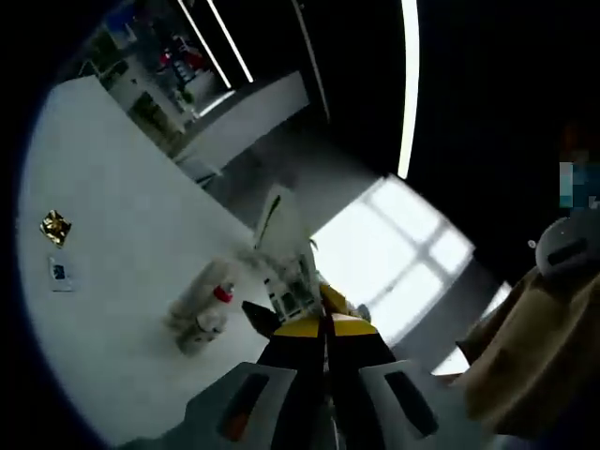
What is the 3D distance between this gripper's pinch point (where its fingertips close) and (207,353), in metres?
0.35

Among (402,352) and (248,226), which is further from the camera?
(248,226)

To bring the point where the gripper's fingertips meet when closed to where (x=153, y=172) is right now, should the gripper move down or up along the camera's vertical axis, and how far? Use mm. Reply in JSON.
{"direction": "up", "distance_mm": 284}

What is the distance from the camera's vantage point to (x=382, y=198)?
8.860ft

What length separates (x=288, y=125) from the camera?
3503mm

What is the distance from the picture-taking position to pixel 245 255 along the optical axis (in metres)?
1.04

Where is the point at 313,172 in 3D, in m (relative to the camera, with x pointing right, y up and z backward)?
(-0.093, 0.900, -3.021)

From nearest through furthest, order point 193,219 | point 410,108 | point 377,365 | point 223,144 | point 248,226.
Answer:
point 377,365, point 193,219, point 410,108, point 223,144, point 248,226

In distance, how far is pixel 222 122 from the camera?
6.993 ft

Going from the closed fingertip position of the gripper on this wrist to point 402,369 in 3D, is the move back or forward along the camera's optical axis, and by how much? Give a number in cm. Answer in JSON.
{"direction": "back", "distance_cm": 7.1}

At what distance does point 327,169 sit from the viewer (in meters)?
3.02

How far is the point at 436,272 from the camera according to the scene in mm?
2122

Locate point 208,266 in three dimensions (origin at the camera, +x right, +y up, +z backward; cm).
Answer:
(-17.3, -5.6, -27.2)

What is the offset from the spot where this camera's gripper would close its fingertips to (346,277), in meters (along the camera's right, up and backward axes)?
(0.331, -0.518, -2.254)

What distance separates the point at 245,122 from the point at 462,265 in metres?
3.52

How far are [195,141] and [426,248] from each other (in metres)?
3.32

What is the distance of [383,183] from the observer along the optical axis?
2795 millimetres

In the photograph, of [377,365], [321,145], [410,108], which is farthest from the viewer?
[321,145]

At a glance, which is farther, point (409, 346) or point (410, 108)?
point (409, 346)

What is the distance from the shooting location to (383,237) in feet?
8.12

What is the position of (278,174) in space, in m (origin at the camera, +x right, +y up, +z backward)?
(-0.657, 0.900, -3.083)

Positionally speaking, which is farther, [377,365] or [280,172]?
[280,172]

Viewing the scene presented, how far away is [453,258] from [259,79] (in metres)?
3.73

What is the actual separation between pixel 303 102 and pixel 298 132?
75.3cm

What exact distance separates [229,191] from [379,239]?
2.52 m

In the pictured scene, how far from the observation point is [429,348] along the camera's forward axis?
1753 millimetres

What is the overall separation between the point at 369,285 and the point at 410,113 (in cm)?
201.5
